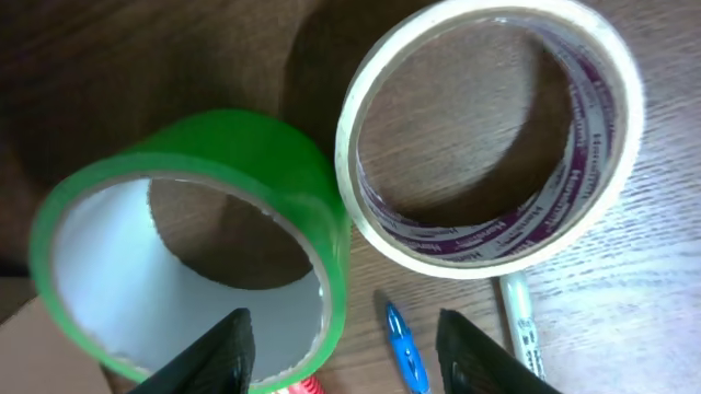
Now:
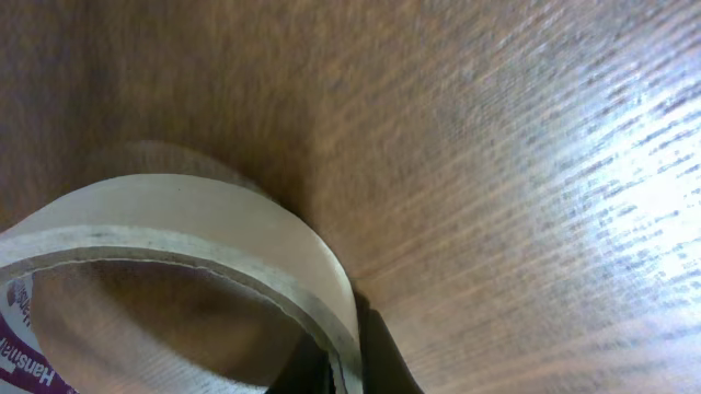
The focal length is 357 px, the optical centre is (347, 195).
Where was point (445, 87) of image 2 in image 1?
out of view
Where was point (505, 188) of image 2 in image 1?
[696, 130]
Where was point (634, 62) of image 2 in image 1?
out of view
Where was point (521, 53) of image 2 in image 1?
out of view
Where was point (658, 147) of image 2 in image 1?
out of view
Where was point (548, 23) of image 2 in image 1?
out of view
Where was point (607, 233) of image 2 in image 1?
out of view
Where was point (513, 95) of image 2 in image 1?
out of view
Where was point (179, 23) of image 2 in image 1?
out of view
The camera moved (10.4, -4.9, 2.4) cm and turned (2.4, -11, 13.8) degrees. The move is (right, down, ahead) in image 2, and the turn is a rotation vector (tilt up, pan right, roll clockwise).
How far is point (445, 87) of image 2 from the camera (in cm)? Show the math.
Match in image 1: out of view, so can't triangulate
Depth by eye ≈ 7.1 cm
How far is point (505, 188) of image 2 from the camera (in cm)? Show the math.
Match in image 1: (696, 130)
Lens distortion: small
With the camera's turn undone = (696, 130) rotated by (-2.4, 11, -13.8) degrees = (823, 22)
Shift in x = 823 − 505 = 318 px
Pixels from centre = 823 − 347 = 476 px
Depth = (focal length × move right − pixels from centre × move ahead) / shift = (357 × 10.4 − 476 × 2.4) / 318 = (3712.8 − 1142.4) / 318 = 2570.4 / 318 = 8.1 cm
